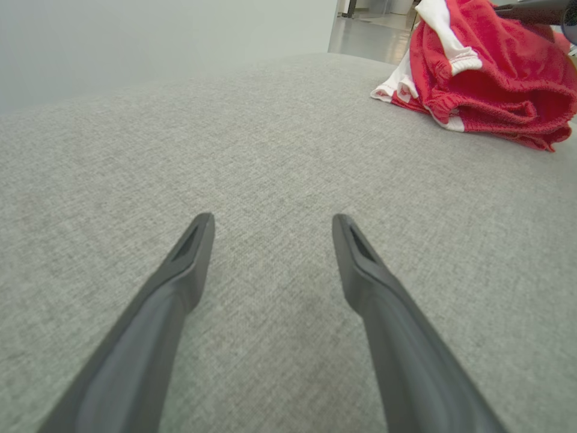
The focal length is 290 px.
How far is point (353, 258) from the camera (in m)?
0.091
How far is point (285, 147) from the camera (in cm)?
18.3
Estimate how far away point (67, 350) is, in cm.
8.0
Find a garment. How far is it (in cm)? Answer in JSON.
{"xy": [492, 72], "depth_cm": 22.6}
